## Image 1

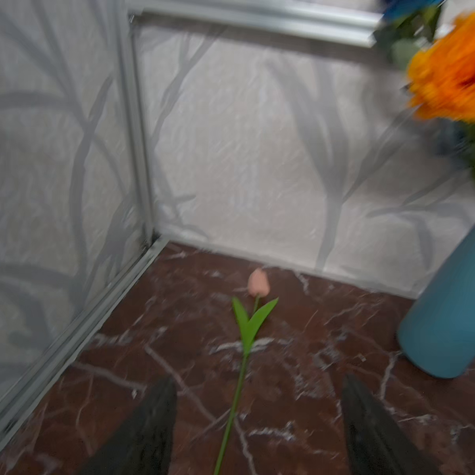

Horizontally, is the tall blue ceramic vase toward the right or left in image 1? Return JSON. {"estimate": "right"}
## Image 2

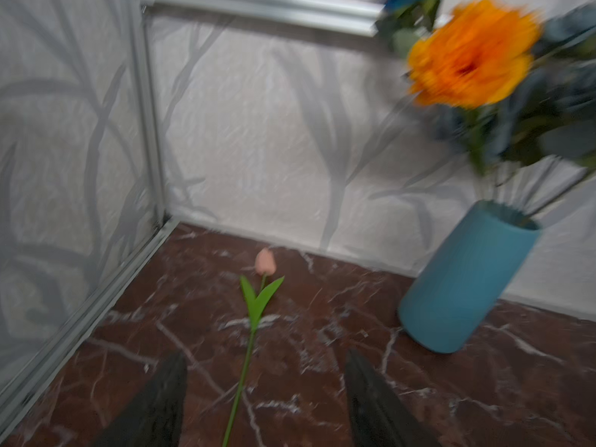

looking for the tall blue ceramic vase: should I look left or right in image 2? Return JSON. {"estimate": "right"}
